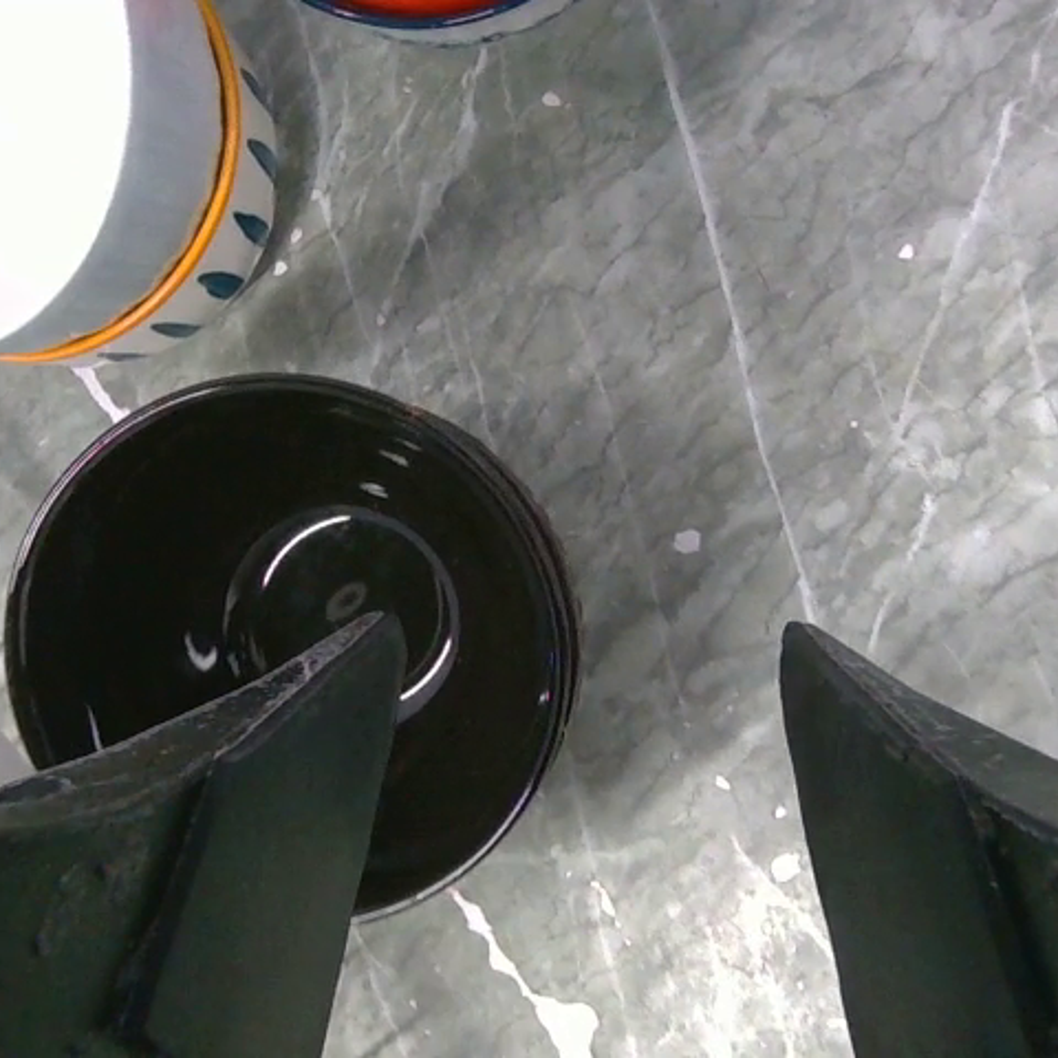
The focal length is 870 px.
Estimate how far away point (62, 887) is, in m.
0.061
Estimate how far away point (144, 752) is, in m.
0.087
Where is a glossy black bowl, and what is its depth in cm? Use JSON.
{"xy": [258, 508], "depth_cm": 21.0}
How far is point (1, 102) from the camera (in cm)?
17.6
